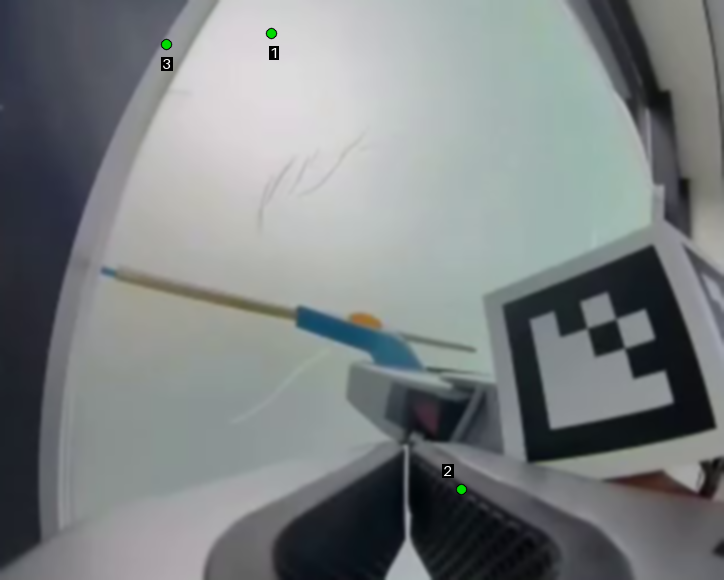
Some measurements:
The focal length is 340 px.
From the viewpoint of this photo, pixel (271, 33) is 23.4 centimetres away.
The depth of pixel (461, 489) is 6.2 centimetres.
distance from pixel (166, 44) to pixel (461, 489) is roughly 26.9 centimetres
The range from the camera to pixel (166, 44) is 17.8 centimetres.
